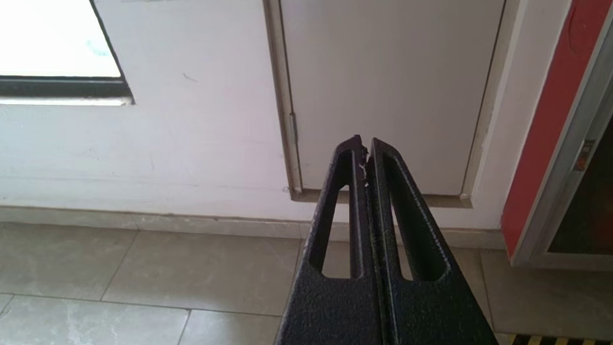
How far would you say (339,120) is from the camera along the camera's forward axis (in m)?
1.176

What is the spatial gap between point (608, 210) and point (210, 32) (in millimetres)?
1042

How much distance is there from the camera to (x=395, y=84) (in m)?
1.077

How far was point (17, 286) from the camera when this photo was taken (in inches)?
56.71

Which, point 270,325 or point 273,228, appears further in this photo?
point 273,228

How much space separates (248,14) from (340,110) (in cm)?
34.6

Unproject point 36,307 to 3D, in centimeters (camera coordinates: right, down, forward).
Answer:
(-85.5, 42.8, 138.0)

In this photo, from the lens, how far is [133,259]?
146.2 cm

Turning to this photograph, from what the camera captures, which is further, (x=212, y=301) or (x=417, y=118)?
(x=212, y=301)

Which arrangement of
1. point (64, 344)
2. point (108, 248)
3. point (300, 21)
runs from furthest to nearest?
point (108, 248)
point (64, 344)
point (300, 21)

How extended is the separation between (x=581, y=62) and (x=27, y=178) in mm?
1659

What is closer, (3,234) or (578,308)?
(578,308)

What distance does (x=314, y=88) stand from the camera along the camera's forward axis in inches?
44.17

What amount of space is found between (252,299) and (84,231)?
0.704 m

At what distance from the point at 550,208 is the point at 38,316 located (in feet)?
4.959

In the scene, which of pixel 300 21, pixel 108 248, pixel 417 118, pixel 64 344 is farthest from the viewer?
pixel 108 248

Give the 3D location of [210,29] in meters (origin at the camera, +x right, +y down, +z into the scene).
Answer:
(-0.227, -0.341, 1.018)

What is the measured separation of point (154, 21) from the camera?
102.3cm

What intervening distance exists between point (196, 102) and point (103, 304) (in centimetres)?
72.0

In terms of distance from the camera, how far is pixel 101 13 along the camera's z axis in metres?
1.030

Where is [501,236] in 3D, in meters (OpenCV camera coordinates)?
(0.620, 0.204, 1.319)

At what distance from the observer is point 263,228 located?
1458mm

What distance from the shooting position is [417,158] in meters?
1.224
